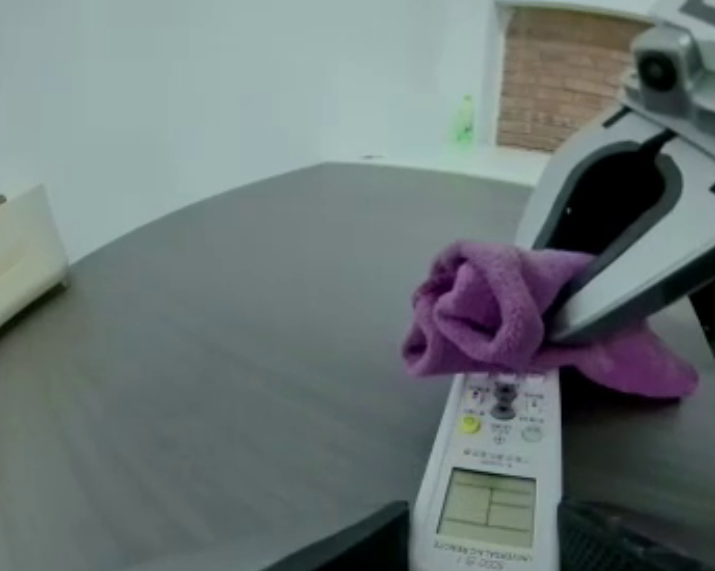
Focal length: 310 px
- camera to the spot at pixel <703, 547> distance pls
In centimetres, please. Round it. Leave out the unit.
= 4
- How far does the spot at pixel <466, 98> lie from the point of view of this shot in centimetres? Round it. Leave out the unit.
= 129
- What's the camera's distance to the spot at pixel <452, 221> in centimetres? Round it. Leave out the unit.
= 39
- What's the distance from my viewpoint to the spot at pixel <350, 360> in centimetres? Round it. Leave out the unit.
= 18
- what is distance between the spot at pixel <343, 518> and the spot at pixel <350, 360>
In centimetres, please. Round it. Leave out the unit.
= 9
